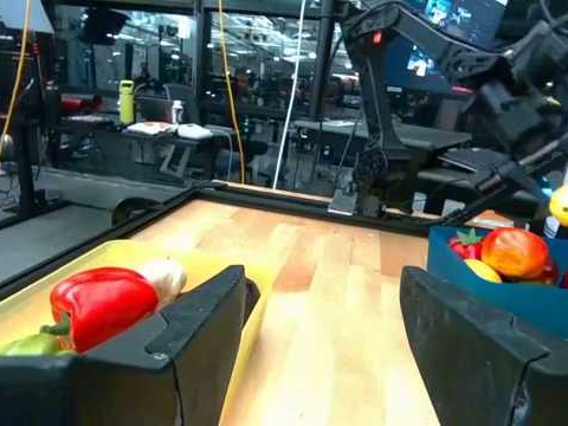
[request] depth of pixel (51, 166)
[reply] 3.6 m from the camera.
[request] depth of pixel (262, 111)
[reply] 3.3 m from the camera.
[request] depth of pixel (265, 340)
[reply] 0.4 m from the camera.
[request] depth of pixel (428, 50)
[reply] 0.6 m from the camera.
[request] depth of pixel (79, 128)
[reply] 2.1 m from the camera.
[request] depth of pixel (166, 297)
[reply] 0.4 m from the camera.
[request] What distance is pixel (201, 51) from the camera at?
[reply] Estimated at 3.1 m.
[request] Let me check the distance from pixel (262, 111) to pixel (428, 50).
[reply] 2.8 m
